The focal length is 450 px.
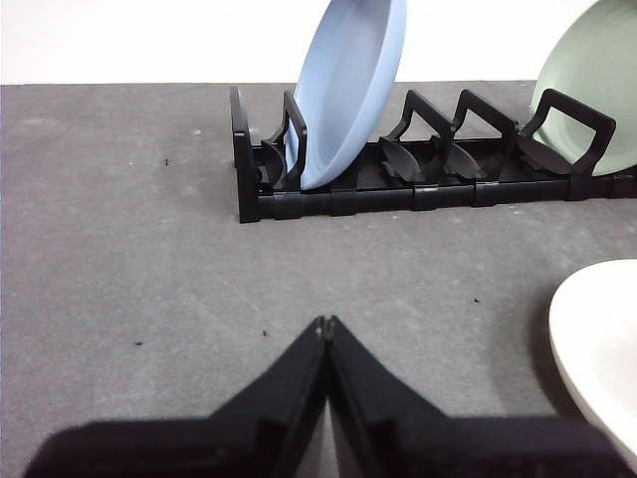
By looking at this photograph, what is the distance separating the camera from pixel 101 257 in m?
0.325

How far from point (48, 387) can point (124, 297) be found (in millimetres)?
72

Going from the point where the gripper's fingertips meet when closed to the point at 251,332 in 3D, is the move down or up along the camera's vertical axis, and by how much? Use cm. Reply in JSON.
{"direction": "down", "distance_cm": 3.0}

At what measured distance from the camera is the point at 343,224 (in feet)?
1.254

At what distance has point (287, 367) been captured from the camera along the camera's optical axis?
0.318 feet

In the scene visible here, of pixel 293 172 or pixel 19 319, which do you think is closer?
pixel 19 319

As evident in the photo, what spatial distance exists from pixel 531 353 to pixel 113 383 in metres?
0.241

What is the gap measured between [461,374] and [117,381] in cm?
18.9

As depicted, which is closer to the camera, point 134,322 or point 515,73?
point 134,322

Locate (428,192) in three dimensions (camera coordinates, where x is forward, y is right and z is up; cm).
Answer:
(40.2, 9.1, 4.2)

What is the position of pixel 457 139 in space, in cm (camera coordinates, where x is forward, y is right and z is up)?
(52.2, 15.1, 11.5)

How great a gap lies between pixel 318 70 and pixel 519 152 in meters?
0.235

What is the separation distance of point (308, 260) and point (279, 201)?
0.065m

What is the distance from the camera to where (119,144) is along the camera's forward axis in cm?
48.0

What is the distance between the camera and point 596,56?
19.02 inches

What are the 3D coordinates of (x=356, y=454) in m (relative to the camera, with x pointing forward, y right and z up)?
(0.083, 0.006, -0.039)

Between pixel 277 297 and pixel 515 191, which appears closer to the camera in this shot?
pixel 277 297

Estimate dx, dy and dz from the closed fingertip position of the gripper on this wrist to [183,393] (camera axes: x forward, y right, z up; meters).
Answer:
(0.106, -0.075, -0.054)

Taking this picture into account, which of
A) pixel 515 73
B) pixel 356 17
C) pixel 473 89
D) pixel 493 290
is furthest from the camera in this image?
pixel 515 73

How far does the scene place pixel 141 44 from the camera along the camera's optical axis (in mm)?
631

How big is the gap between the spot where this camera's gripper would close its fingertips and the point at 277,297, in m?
0.174

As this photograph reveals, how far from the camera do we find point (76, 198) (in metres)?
0.388

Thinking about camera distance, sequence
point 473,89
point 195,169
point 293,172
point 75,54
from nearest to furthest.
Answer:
point 293,172
point 195,169
point 75,54
point 473,89

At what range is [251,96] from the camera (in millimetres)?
638

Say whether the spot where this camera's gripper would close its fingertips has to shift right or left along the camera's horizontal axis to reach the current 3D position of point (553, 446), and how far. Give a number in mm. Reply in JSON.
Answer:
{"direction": "right", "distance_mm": 27}

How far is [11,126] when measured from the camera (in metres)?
0.502

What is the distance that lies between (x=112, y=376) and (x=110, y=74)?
538mm
